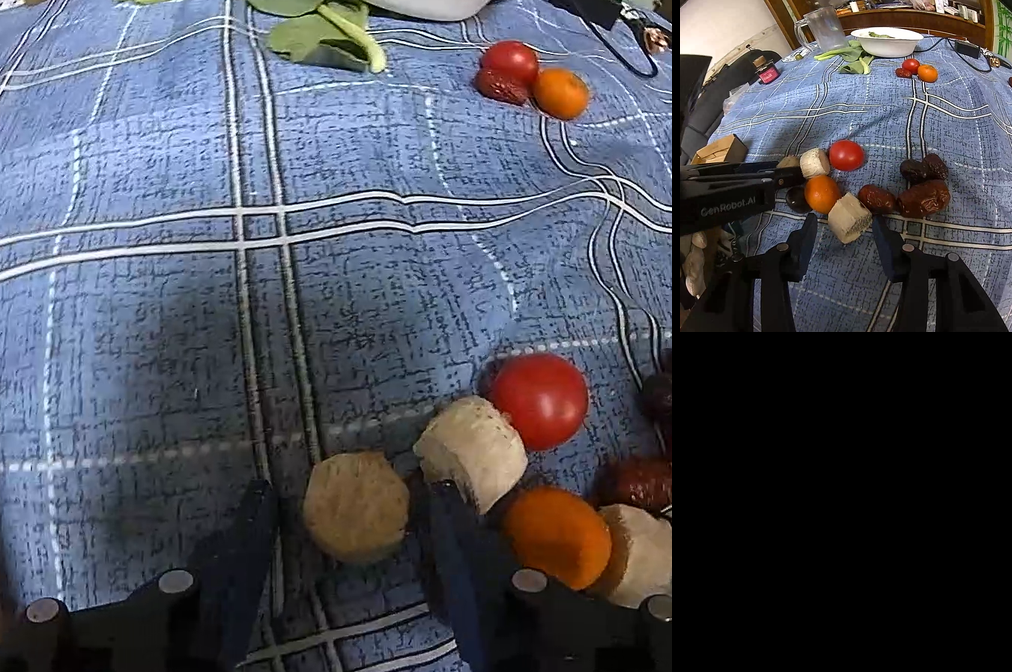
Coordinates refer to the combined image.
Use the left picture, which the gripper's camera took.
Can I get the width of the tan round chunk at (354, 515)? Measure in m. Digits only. 0.028
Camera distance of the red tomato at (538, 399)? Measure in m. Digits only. 0.124
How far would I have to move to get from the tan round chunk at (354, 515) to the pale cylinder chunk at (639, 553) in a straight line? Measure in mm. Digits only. 83
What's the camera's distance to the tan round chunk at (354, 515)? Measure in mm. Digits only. 111
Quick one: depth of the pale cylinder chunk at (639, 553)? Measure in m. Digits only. 0.106
